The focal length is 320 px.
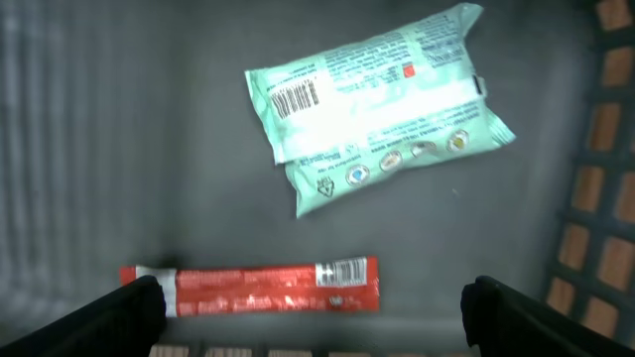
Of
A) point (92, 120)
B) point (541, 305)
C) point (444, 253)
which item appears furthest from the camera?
point (444, 253)

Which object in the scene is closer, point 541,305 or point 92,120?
point 541,305

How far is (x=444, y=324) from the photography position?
21.1cm

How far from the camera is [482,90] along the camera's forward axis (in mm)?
162

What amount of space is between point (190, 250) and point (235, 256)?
2.7cm

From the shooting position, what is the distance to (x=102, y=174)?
0.601 feet

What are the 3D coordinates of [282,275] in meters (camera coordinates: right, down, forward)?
(-0.022, 0.057, 0.191)

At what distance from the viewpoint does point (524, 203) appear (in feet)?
0.663

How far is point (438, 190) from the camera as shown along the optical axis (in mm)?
198

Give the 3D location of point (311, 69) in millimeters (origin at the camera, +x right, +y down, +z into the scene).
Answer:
(-4, -54, 158)

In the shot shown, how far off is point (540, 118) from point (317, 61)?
13.9 cm

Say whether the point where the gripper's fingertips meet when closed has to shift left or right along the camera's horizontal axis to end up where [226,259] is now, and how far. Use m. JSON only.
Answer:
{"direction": "left", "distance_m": 0.055}

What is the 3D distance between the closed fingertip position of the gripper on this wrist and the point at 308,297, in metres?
0.105

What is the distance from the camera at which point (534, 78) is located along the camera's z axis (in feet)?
0.613

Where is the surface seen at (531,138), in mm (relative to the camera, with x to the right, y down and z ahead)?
(129, -25, 194)

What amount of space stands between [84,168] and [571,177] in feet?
0.930

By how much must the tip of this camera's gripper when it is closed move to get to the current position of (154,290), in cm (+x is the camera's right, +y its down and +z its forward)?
(-4.6, -0.2, -0.3)

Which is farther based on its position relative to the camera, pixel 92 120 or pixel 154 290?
pixel 92 120

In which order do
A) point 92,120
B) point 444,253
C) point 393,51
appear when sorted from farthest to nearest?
point 444,253 → point 92,120 → point 393,51

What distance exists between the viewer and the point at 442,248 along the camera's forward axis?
20.5 centimetres

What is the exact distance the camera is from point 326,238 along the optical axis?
0.197 m

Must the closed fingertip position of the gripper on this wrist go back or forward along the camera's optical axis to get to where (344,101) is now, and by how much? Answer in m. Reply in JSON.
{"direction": "forward", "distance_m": 0.063}

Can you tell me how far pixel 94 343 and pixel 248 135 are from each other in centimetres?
13.1

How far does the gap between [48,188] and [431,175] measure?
224 mm

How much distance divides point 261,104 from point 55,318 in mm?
179

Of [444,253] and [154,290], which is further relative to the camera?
[444,253]

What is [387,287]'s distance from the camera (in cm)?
20.5
